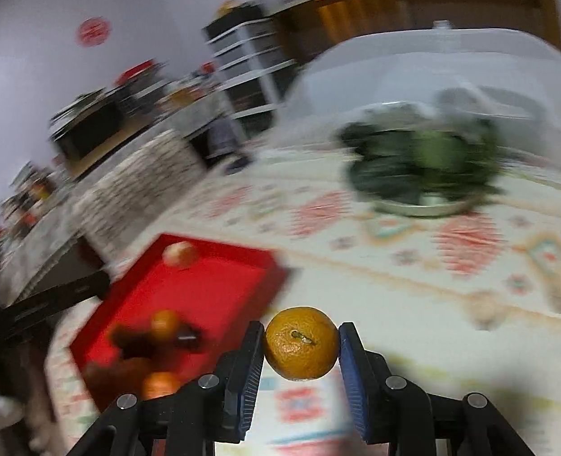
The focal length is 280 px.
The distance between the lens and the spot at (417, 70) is 0.39m.
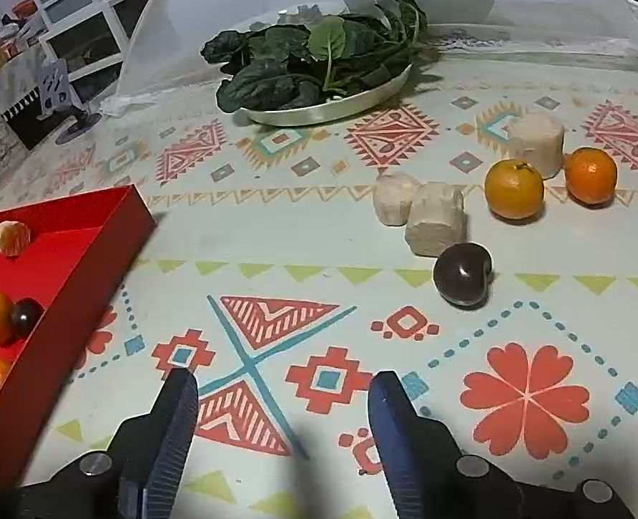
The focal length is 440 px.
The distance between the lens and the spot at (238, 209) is 0.30m.
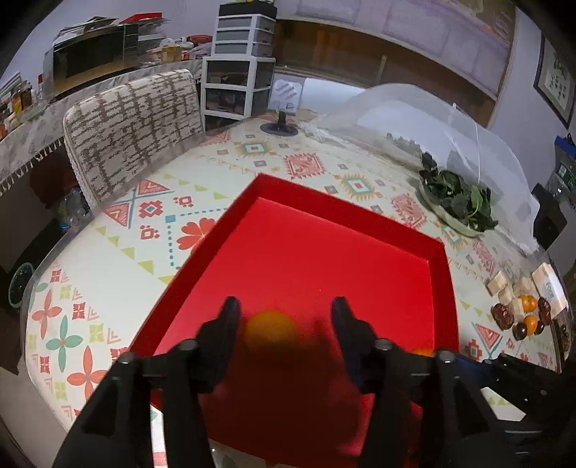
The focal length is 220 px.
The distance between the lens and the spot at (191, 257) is 0.15m.
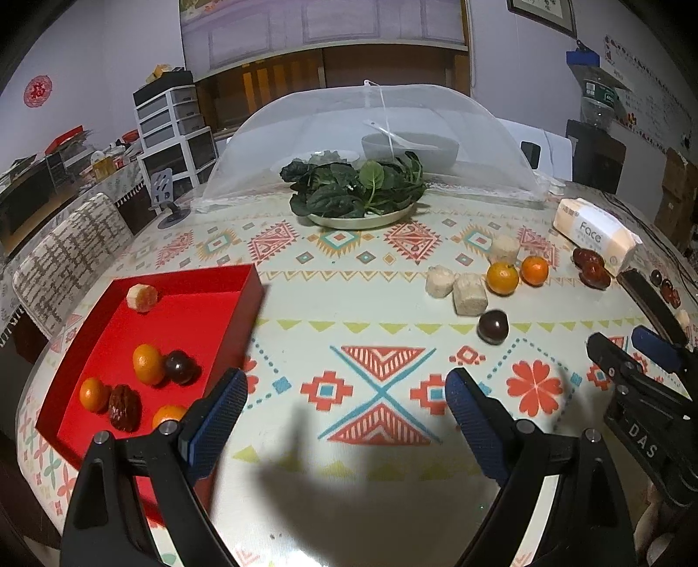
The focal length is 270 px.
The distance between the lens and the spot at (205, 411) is 0.07m.
